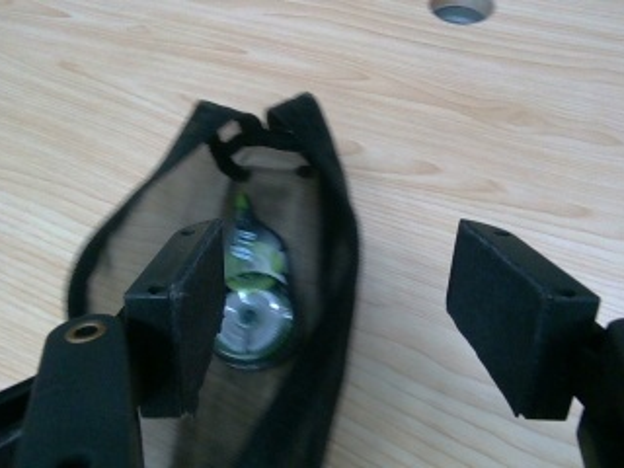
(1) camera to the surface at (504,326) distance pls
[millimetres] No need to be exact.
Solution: 82 millimeters
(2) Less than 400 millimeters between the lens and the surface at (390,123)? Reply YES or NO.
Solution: YES
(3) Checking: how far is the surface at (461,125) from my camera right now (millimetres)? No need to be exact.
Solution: 276 millimeters
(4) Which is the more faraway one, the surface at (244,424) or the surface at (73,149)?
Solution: the surface at (73,149)
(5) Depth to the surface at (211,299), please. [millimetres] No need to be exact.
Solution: 92 millimeters
